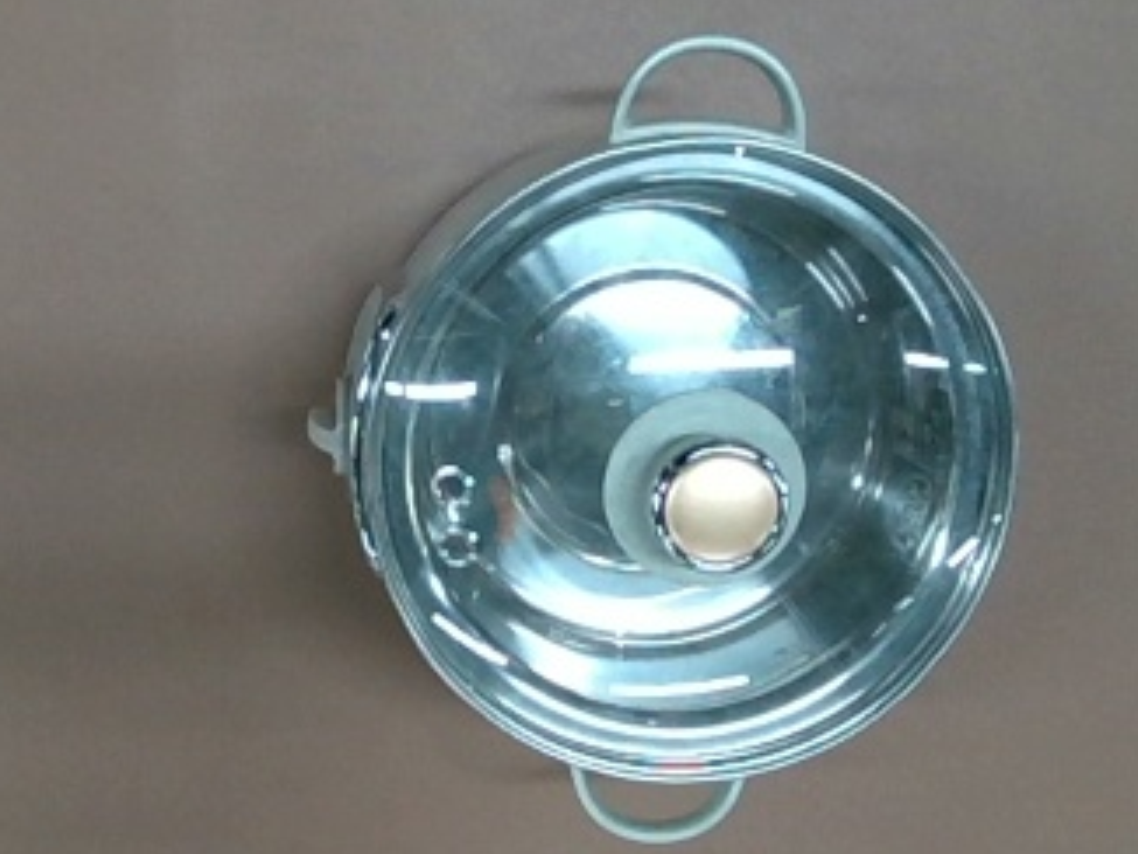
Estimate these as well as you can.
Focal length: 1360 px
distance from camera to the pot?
The depth is 46.5 centimetres.
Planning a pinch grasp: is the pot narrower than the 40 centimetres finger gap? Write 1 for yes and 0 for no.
1
